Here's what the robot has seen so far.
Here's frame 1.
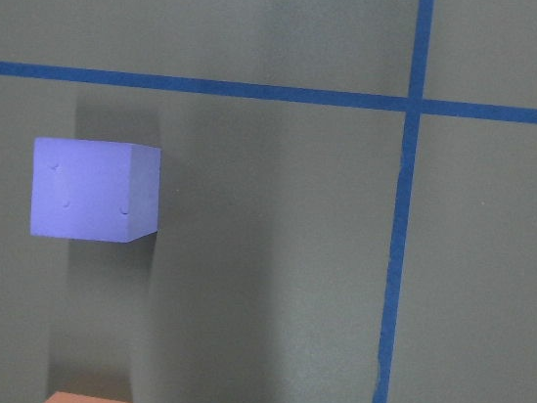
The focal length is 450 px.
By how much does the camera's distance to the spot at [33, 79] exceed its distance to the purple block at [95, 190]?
6.6 cm

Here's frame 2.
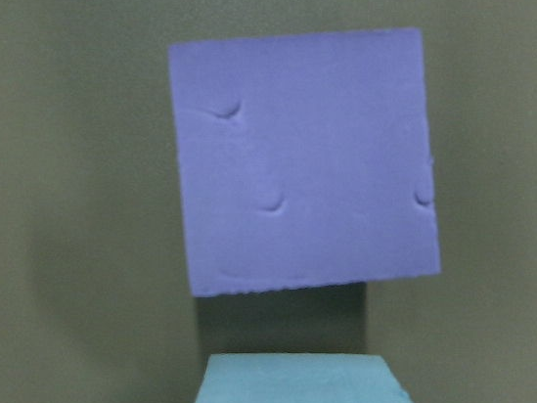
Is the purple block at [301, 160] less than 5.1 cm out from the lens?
nope

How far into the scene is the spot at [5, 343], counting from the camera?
16.5 cm

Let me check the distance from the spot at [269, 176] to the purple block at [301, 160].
0.9 cm

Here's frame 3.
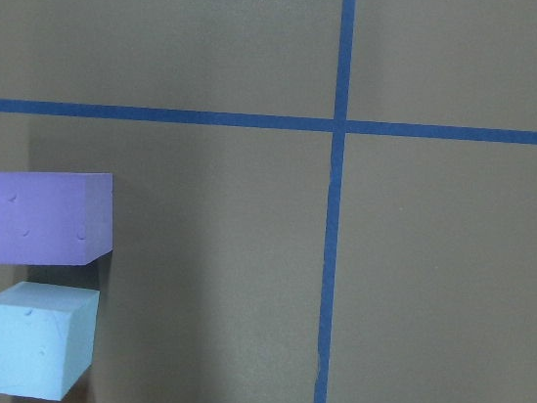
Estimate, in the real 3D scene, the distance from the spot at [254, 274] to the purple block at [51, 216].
15.5 cm

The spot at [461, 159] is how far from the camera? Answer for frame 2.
17.3 cm

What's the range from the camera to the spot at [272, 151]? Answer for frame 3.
35.5 cm

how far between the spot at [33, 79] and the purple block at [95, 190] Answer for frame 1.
13.0 cm

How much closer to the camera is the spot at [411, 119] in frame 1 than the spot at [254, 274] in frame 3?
5.3 cm

